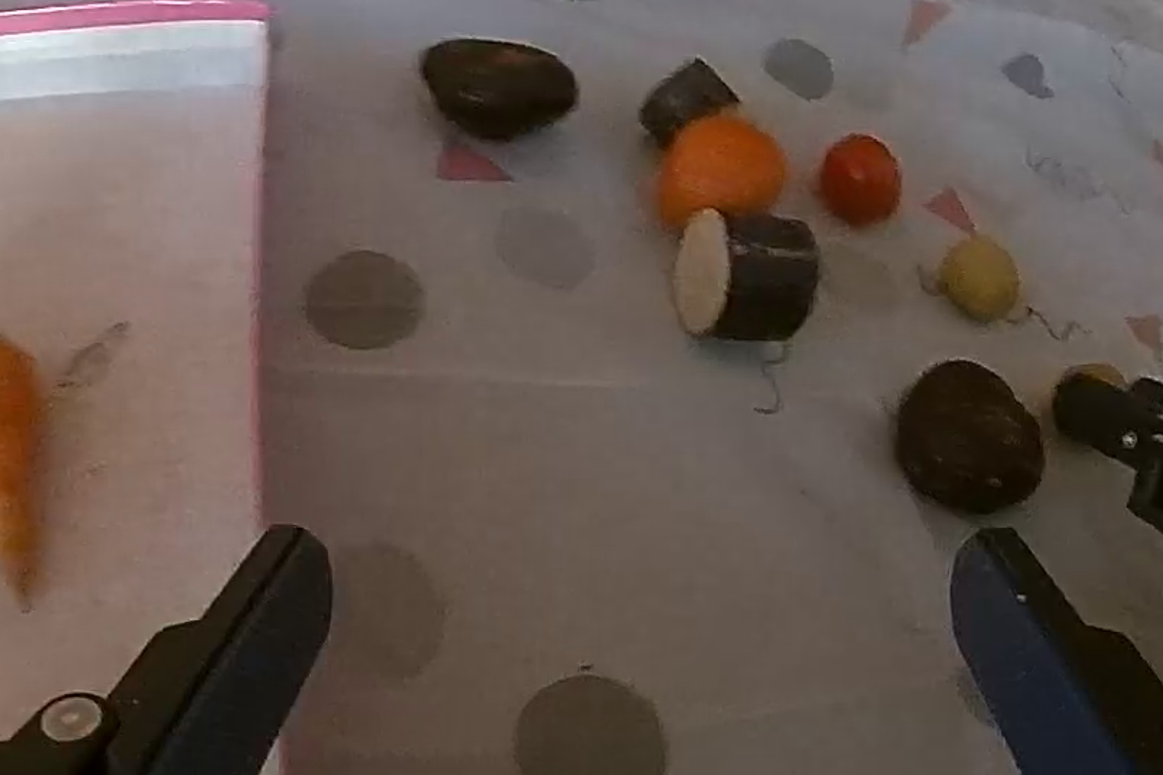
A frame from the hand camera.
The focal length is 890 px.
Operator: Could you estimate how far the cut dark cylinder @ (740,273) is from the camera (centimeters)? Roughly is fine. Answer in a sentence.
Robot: Looking through the camera, the cut dark cylinder @ (740,273) is about 22 centimeters away.
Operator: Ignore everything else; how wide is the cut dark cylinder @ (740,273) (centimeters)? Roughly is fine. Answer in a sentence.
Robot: The width of the cut dark cylinder @ (740,273) is 4 centimeters.
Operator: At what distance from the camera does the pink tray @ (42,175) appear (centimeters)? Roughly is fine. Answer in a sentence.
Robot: The pink tray @ (42,175) sits 21 centimeters from the camera.
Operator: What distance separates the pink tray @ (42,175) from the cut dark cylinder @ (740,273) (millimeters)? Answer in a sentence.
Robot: The estimated distance from the cut dark cylinder @ (740,273) to the pink tray @ (42,175) is 199 millimeters.
